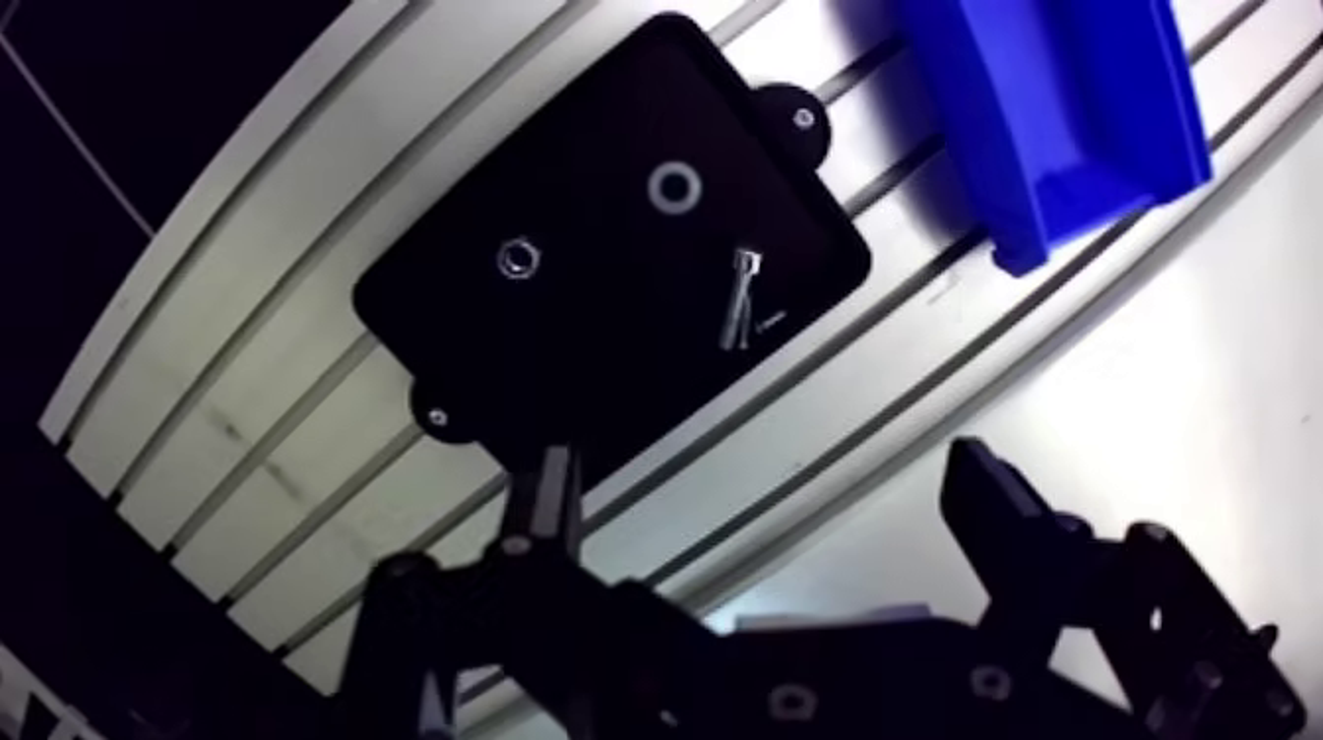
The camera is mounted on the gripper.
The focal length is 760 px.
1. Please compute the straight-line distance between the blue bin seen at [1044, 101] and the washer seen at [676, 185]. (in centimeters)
18.9 cm
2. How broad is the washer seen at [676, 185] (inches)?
0.9 in
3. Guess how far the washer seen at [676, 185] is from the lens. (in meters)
0.326 m
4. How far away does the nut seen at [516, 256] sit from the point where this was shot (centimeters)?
33.3 cm
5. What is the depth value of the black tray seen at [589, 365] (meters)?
0.353 m
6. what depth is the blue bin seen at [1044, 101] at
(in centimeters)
31.2 cm
